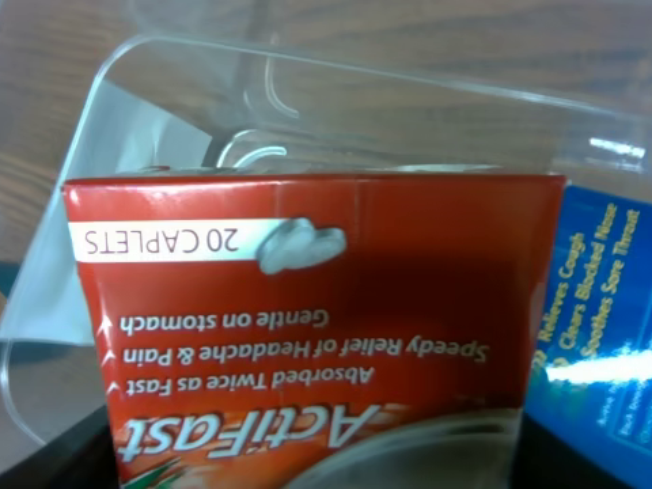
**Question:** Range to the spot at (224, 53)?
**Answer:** The spot at (224, 53) appears at a camera distance of 19.9 cm.

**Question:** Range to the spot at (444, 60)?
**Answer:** The spot at (444, 60) appears at a camera distance of 16.6 cm.

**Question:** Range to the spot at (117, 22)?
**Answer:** The spot at (117, 22) appears at a camera distance of 22.4 cm.

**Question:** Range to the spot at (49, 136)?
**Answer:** The spot at (49, 136) appears at a camera distance of 23.1 cm.

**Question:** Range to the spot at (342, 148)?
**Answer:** The spot at (342, 148) appears at a camera distance of 17.5 cm.

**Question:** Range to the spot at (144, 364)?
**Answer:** The spot at (144, 364) appears at a camera distance of 5.9 cm.

